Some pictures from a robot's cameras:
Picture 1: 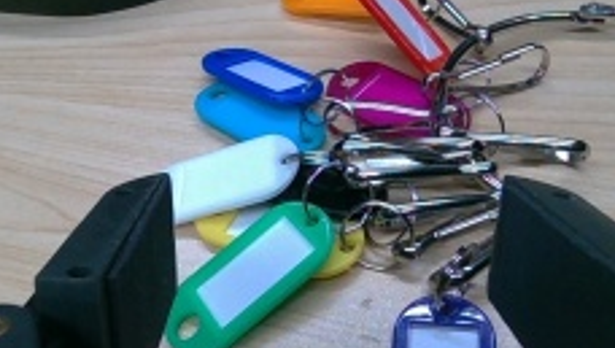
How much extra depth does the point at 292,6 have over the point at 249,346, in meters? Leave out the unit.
0.082
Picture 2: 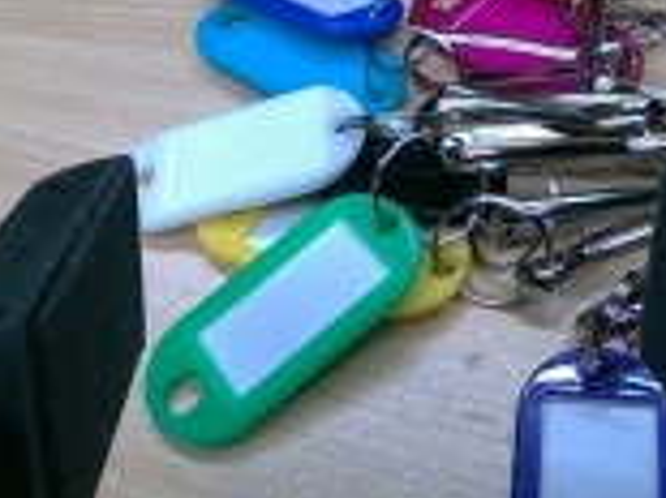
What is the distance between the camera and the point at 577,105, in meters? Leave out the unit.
0.146
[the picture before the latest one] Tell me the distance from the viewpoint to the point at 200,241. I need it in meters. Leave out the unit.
0.155
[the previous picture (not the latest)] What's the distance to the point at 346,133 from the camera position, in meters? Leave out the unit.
0.168
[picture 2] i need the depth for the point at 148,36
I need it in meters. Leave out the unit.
0.190
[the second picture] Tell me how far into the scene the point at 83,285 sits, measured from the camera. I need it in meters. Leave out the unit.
0.081
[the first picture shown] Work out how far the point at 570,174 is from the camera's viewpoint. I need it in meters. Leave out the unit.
0.153
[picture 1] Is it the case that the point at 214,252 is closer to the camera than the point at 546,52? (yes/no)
yes
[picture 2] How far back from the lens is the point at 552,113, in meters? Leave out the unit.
0.146
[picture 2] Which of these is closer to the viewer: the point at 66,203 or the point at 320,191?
point at 66,203
